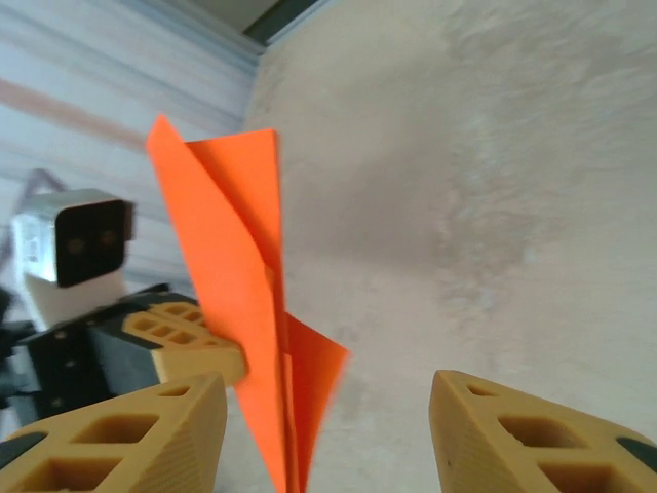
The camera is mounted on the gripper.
- Tell me the depth offset from the folded paper at pixel x=238, y=289 to point x=472, y=293. Give it in cm.
- 11.2 cm
- Point x=522, y=374 and point x=343, y=24: which one is nearer to the camera?
- point x=522, y=374
- Depth reading at point x=578, y=370? Give it in cm.
- 23.3 cm
- How far away does point x=114, y=53 sit from the point where this was shot? Give it in cm.
- 65.2 cm
- How far is point x=401, y=454 from where the picture was taken? Give it in cm.
- 31.1 cm
- Between point x=401, y=454 and the folded paper at pixel x=238, y=289, how far is it? Give it in cm.
- 21.3 cm
- Estimate the camera's range to point x=429, y=105. Give it in cm.
- 38.0 cm
